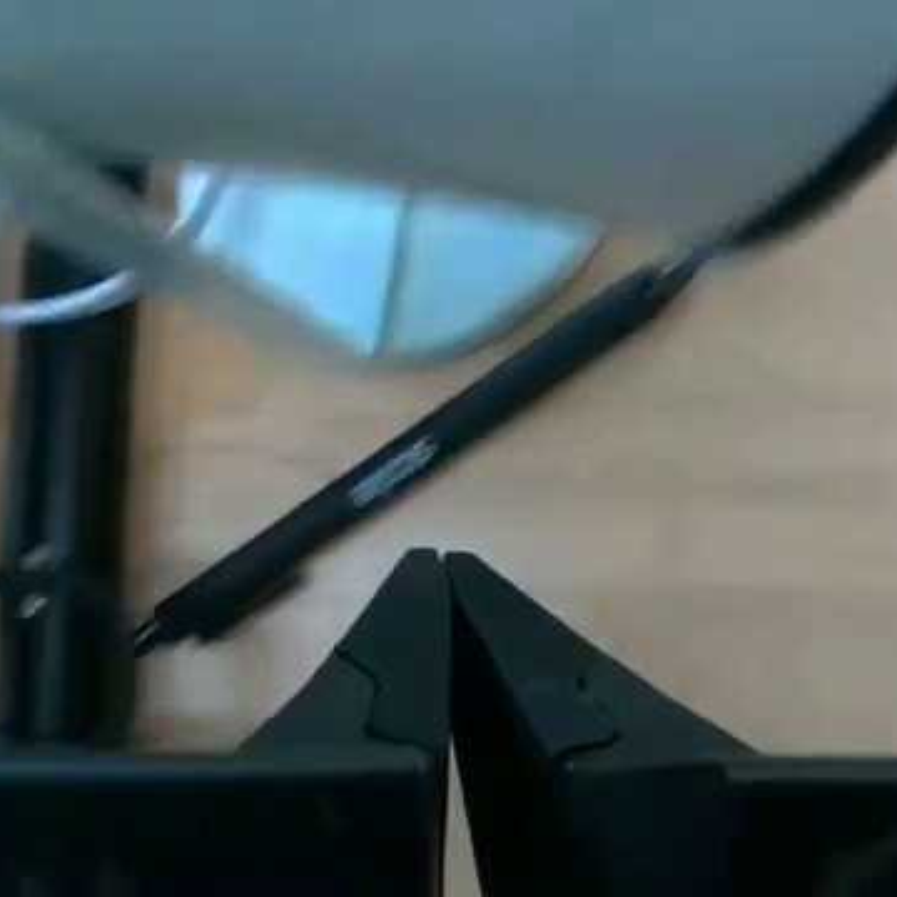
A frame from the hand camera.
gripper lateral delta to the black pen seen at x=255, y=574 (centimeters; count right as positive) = -3.8
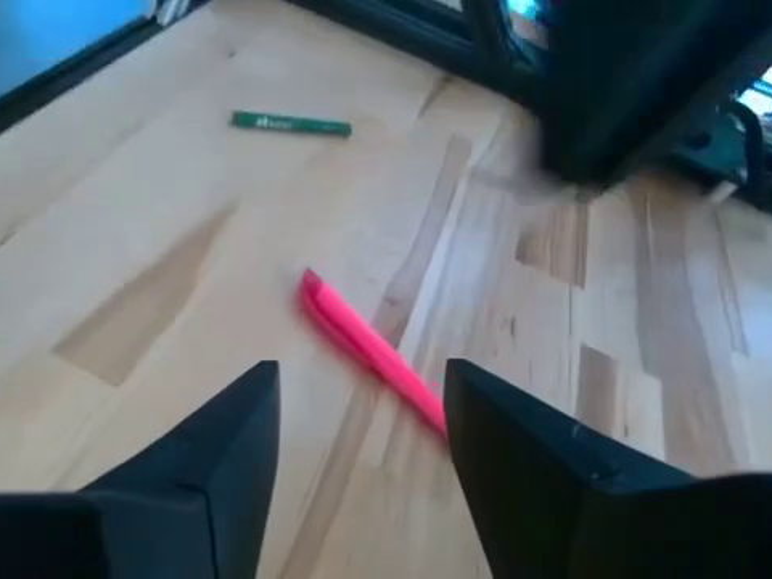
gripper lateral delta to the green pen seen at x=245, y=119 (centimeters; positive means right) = -5.3
